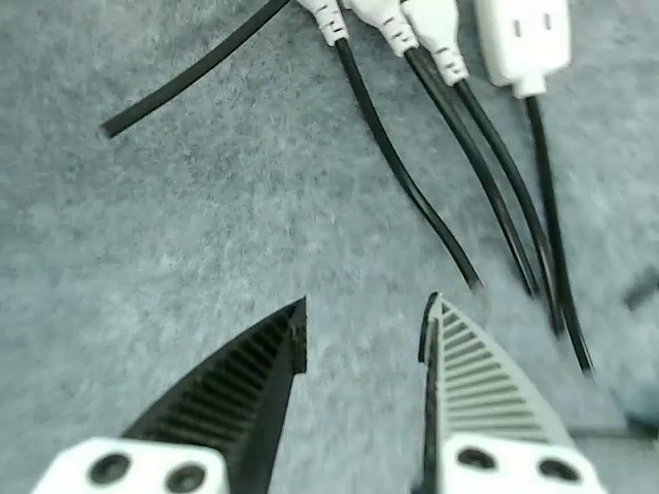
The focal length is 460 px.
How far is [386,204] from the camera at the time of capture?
0.703ft

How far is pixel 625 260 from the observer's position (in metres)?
0.211

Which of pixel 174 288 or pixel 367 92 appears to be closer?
pixel 367 92

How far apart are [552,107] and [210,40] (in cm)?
15.4

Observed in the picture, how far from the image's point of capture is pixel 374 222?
21.6 centimetres

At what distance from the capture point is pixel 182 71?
0.211 meters

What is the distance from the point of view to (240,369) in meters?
0.102

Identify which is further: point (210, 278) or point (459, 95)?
point (210, 278)

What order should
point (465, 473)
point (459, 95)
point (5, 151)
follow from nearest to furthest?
point (465, 473), point (459, 95), point (5, 151)

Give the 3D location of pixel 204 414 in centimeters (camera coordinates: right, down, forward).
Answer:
(-2.4, 3.2, 8.9)

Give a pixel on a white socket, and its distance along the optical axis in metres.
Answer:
(520, 36), 0.185 metres

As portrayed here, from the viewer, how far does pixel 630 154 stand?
0.674 feet

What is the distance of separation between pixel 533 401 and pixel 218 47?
19.1 cm

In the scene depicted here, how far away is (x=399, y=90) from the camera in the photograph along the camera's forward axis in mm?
208

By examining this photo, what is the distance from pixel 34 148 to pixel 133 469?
0.201 metres

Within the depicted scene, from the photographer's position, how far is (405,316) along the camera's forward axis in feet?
0.722

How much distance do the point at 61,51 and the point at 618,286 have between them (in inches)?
10.87

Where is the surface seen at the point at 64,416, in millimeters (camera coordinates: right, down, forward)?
(-135, 86, 238)
